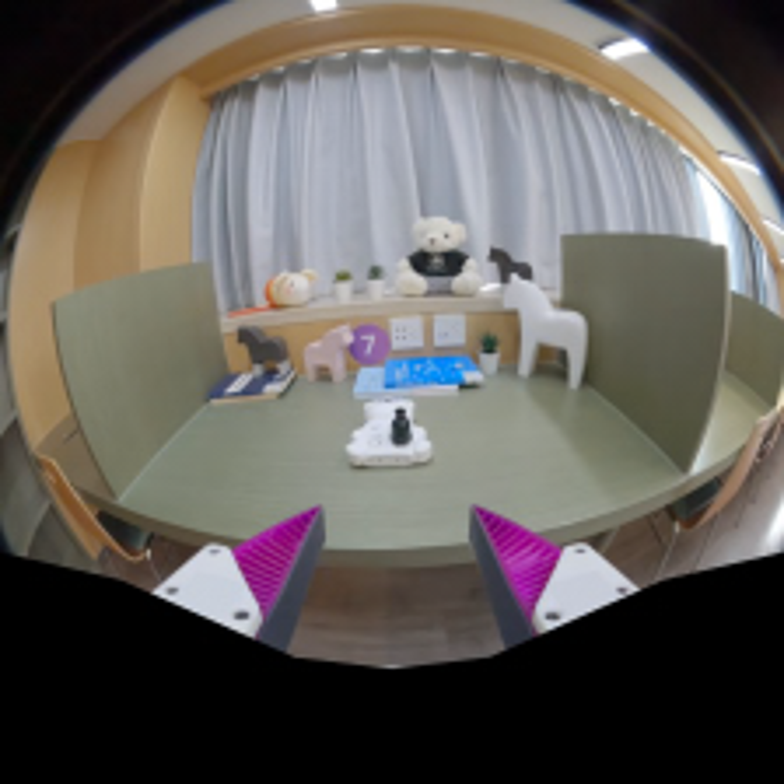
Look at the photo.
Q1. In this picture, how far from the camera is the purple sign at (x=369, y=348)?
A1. Maybe 84.5 centimetres.

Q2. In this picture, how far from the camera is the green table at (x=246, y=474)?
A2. Maybe 46.5 centimetres.

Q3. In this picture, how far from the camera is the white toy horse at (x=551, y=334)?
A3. Maybe 66.9 centimetres.

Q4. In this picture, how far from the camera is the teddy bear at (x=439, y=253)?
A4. Maybe 81.3 centimetres.

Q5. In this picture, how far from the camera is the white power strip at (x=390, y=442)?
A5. Maybe 47.6 centimetres.

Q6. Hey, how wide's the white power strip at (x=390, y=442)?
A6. 11.9 centimetres, roughly.

